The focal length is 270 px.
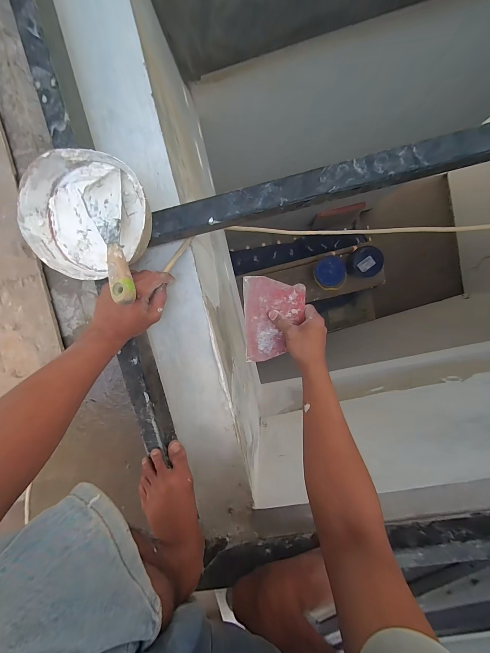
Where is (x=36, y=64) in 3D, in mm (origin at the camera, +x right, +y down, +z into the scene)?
(-306, -386, 394)

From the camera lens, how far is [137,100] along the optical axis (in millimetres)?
472

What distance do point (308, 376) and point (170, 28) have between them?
997mm

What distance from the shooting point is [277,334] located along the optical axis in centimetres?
54.4

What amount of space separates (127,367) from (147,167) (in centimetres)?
36.2

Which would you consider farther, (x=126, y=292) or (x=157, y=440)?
(x=157, y=440)

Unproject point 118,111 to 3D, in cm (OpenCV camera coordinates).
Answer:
(-22.6, -38.3, 47.7)

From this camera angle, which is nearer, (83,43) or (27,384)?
(27,384)

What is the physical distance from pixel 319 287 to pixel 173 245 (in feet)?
7.569

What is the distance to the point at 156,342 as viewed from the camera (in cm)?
52.7

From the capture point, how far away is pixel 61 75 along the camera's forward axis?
1.335 ft

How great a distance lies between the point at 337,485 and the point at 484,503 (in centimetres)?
39.5

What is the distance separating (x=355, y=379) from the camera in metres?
1.225

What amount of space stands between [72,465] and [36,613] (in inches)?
26.40

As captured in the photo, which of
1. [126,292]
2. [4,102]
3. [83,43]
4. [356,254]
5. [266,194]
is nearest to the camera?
[126,292]

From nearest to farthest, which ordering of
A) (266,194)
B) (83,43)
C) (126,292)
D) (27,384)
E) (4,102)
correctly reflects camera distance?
(27,384), (126,292), (266,194), (83,43), (4,102)

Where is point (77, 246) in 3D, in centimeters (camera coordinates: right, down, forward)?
(-26.4, -12.6, 42.3)

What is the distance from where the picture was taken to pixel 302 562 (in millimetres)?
481

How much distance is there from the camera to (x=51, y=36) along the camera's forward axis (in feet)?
1.319

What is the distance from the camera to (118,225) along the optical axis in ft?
1.260

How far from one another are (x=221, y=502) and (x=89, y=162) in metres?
0.659

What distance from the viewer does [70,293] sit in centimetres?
65.3

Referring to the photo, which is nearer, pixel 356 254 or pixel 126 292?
pixel 126 292
